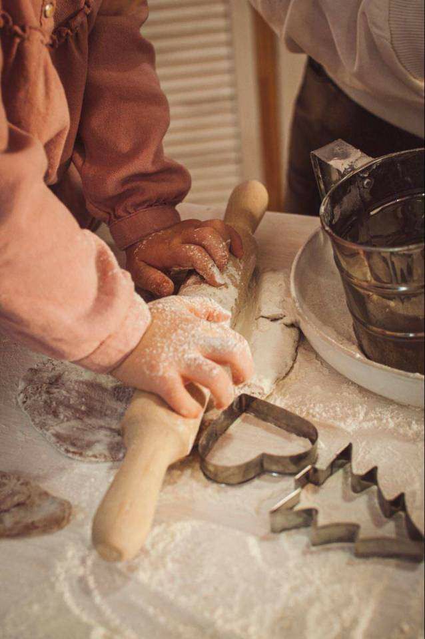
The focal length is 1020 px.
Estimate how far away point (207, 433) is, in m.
0.703
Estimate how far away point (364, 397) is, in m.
0.729
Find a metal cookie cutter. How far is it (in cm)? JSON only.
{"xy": [263, 458], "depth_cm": 68.3}
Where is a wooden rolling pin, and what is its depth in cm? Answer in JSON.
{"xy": [158, 420], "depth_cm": 67.8}
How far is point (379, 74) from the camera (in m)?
0.839
